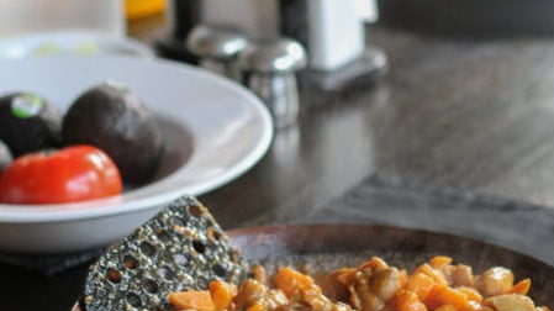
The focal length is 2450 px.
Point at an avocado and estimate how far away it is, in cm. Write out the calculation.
Location: (116, 130)
Edge pixels: (78, 96), (157, 165)
Size in pixels = sqrt((157 - 78)**2 + (165 - 96)**2) = 105 px
Actual size ~ 6.5 cm
Depth = focal length * actual size / size in pixels = 2450 * 6.5 / 105 = 151.7 cm
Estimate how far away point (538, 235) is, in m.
1.478
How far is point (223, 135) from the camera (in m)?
1.534
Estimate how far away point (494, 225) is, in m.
1.490
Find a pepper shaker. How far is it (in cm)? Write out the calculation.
Location: (274, 75)
Edge pixels: (265, 42), (288, 125)
Size in pixels = sqrt((288 - 265)**2 + (125 - 42)**2) = 86 px
Actual size ~ 5.7 cm
Depth = focal length * actual size / size in pixels = 2450 * 5.7 / 86 = 162.4 cm
